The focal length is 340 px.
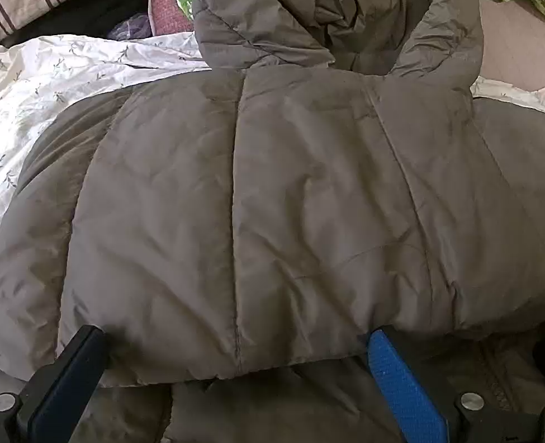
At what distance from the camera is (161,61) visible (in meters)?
0.367

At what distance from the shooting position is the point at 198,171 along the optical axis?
0.425 feet

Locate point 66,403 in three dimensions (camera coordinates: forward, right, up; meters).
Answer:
(0.069, -0.053, -0.048)

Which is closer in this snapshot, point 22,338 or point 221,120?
point 22,338

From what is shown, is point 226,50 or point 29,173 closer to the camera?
point 29,173

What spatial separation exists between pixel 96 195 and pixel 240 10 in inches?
8.14

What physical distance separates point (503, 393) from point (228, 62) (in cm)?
30.4

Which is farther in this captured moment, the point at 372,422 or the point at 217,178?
the point at 217,178

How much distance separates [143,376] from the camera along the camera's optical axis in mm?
101

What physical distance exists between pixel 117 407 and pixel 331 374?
80mm

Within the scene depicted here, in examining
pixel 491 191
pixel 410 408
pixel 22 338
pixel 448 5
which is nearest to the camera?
pixel 410 408

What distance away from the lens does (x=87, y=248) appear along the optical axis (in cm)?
11.6

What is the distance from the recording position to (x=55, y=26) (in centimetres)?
37.8

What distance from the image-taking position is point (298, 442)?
96 millimetres

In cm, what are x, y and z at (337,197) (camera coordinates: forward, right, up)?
(12.7, 2.4, 0.9)

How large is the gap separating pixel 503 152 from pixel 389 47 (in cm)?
21.2

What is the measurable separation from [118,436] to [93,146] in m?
0.136

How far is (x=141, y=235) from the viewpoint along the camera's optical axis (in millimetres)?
114

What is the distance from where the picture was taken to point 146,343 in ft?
0.326

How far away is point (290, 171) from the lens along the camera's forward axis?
13.2 cm

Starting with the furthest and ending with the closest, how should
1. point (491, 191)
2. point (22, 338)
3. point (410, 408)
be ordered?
point (491, 191) > point (22, 338) > point (410, 408)

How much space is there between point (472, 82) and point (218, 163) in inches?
11.37

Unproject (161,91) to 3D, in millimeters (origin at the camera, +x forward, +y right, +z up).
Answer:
(179, -61, 75)
